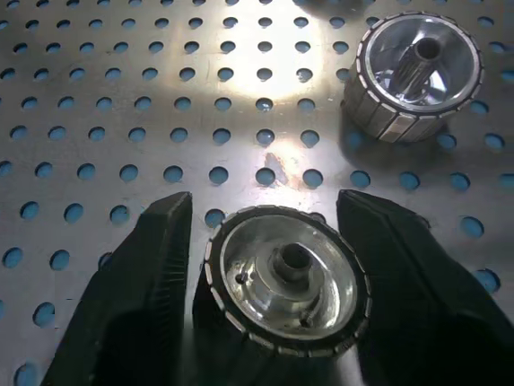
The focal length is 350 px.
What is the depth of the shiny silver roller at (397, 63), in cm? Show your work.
True size: about 3.8 cm
Endpoints: (367, 33), (450, 116)
Size in the image = sqrt((450 - 367)^2 + (116 - 33)^2) = 117 px
Distance from the camera = focal length * true size / size in the image = 350 * 3.8 / 117 = 11.4 cm
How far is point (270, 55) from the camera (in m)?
0.149
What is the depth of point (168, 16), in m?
0.164
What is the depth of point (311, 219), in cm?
9.6
